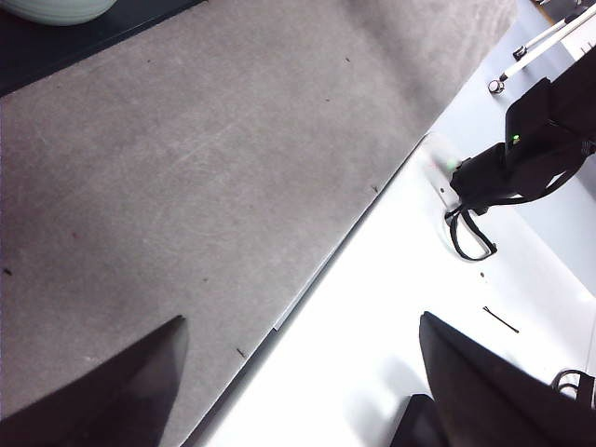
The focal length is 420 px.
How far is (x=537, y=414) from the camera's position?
7.2 cm

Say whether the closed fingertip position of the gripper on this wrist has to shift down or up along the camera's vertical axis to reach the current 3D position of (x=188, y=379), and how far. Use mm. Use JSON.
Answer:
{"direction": "down", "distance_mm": 76}

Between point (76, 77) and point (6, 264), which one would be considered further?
point (76, 77)

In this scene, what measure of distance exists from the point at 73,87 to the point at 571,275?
2.015ft

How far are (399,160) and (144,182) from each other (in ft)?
0.908

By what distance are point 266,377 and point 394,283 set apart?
159 mm

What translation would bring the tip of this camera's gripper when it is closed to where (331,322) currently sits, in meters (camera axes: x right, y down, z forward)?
(0.022, 0.054, 0.235)

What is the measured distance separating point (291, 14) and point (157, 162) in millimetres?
246

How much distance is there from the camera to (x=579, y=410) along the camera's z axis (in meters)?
0.073

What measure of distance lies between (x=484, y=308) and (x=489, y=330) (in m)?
0.023

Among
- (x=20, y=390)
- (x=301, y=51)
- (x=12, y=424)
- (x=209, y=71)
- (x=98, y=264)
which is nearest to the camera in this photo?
(x=12, y=424)

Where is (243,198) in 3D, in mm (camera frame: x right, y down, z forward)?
(-52, -21, 356)

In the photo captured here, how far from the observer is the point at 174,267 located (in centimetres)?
30.7

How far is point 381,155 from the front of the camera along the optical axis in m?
0.461

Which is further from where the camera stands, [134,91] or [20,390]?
[134,91]

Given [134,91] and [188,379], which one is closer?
[188,379]

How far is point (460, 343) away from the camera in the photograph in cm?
10.0

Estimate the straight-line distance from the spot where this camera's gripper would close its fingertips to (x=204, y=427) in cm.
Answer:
20.4

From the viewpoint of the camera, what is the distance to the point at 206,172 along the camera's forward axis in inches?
13.60

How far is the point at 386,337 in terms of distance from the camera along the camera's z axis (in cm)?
38.3

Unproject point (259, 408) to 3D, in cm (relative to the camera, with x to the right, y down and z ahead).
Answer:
(-3.3, 13.2, 30.4)

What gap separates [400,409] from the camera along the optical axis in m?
0.364

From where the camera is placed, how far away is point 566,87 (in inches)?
14.15

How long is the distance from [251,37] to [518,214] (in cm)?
39.7

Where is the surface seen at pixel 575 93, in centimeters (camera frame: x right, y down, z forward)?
(22.2, -10.7, 34.8)

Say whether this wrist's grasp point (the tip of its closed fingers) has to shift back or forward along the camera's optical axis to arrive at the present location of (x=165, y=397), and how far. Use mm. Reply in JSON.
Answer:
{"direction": "back", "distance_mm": 18}

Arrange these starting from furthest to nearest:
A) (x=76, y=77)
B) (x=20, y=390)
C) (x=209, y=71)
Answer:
(x=209, y=71), (x=76, y=77), (x=20, y=390)
